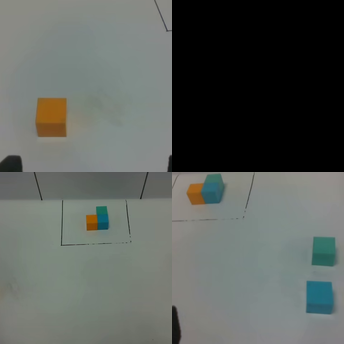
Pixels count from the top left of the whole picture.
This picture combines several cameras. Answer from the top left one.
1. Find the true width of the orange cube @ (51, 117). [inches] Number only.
1.6
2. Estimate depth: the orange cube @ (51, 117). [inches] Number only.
11.6
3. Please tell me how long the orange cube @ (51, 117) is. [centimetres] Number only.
5.6
